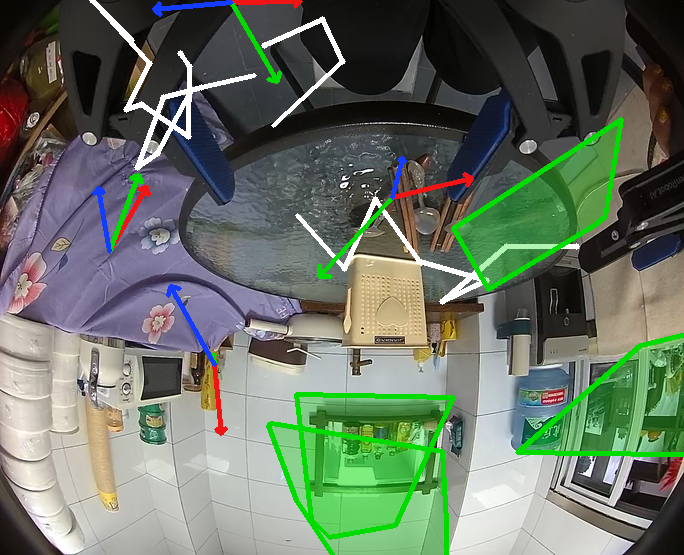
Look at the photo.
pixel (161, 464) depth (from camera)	91.5 centimeters
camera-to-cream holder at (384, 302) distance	42.8 centimeters
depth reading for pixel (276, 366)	123.2 centimeters
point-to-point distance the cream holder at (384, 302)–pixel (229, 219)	27.1 centimeters
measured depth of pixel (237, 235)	38.4 centimeters
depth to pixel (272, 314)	103.3 centimeters
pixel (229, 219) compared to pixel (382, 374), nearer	pixel (229, 219)
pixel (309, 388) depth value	140.2 centimeters
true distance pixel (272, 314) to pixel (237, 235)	69.4 centimeters
